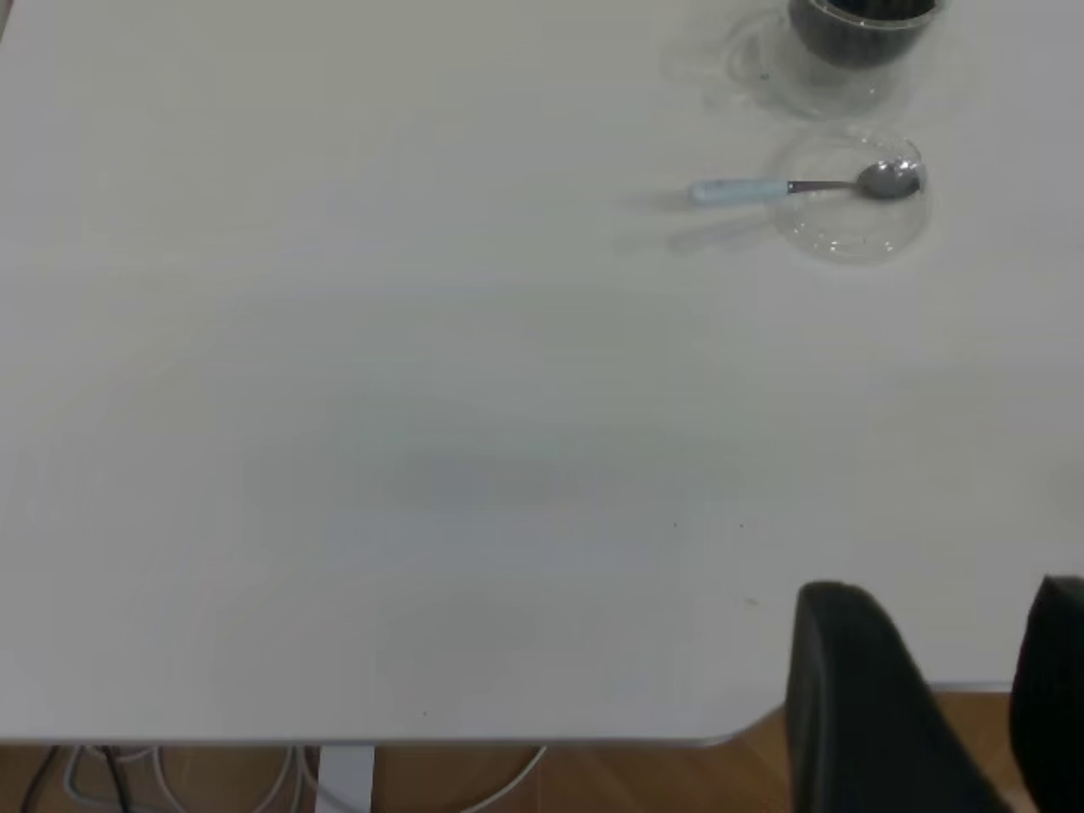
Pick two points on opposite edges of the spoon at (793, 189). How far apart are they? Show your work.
Physical size ≈ 12.3 cm
Edge pixels: (692, 200), (918, 177)
Size in the image = √((918 − 692)² + (200 − 177)²) = 227 px
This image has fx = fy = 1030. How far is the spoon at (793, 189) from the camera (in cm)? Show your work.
Distance from the camera = focal length × physical size / size in the image = 1030 × 12.3 / 227 = 55.8 cm
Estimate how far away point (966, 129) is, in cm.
58.5
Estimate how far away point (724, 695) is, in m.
0.453
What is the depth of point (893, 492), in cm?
49.4
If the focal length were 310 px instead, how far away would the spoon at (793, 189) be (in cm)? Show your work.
Distance from the camera = focal length × physical size / size in the image = 310 × 12.3 / 227 = 16.8 cm
